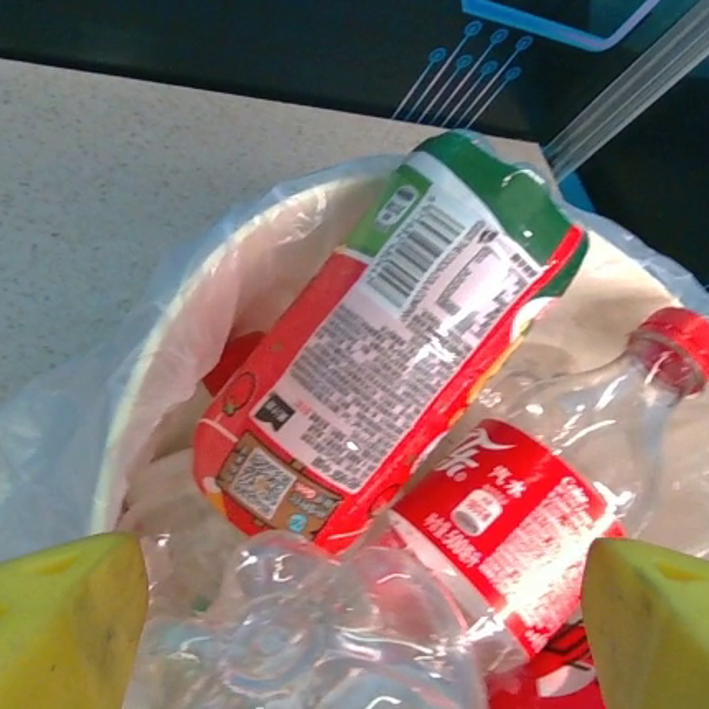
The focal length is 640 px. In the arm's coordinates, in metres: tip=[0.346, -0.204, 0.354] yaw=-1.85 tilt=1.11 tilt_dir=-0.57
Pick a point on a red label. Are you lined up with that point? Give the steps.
Red label: pixel (528, 493)
Spot straight below the gripper: (56, 683)
Error right in the picture ≈ 0.082 m
Error up in the picture ≈ 0.040 m
Picture right, in the arm's axes = (cos(yaw), sin(yaw)) = (cos(-1.85), sin(-1.85)) = (-0.276, -0.961)
Picture up, in the arm's axes = (-sin(yaw), cos(yaw)) = (0.961, -0.276)
Move = error right × picture right + error up × picture up = 0.082 × (-0.276, -0.961) + 0.040 × (0.961, -0.276) = (0.016, -0.090) m
Goal = tip + move = (0.346, -0.204) + (0.016, -0.090) = (0.362, -0.294) m
Distance to move = √(0.016² + (-0.090)²) = 0.091 m
Lined up (within 0.02 m)? 0.091 ≥ 0.02, so no
